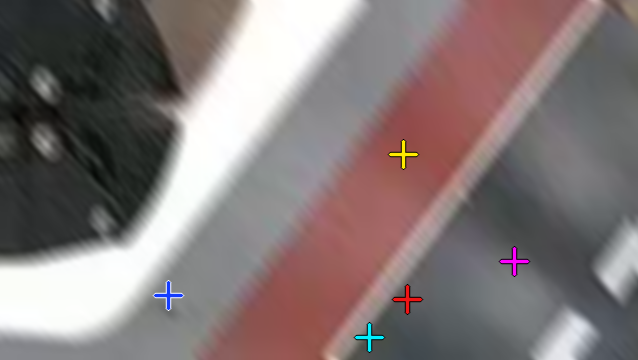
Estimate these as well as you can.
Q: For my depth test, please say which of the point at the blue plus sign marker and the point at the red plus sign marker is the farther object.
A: The point at the red plus sign marker
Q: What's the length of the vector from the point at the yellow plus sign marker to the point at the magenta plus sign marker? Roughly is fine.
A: Approximately 204 centimeters
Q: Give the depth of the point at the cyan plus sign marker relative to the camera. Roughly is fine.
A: Approximately 335 centimeters
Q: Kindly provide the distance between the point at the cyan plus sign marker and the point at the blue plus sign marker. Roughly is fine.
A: Approximately 144 centimeters
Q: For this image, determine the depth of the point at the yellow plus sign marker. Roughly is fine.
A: Approximately 259 centimeters
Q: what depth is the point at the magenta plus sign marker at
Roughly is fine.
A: Approximately 435 centimeters
